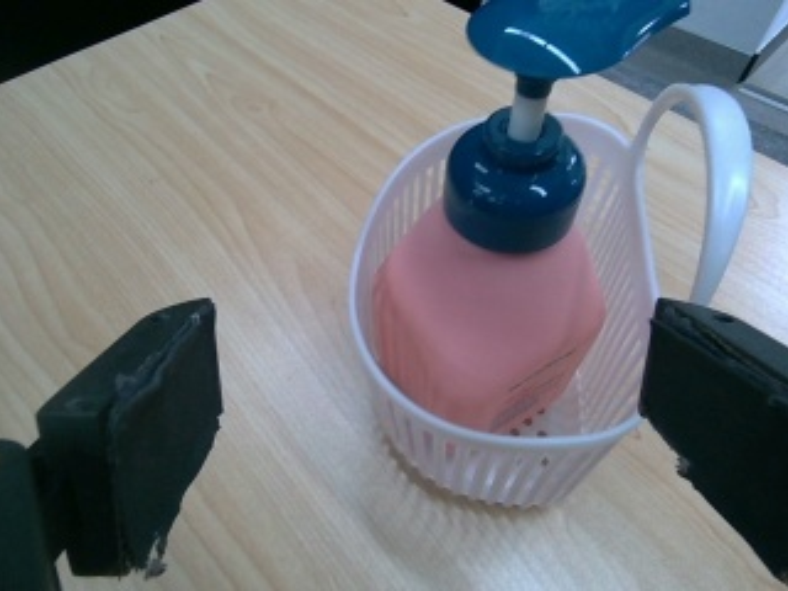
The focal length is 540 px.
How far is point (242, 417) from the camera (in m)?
0.242
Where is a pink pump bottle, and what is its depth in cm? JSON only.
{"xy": [486, 291], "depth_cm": 16.0}
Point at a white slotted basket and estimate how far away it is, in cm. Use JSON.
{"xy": [520, 471], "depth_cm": 17.0}
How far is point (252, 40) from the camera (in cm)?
42.7
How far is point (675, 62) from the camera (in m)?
1.420
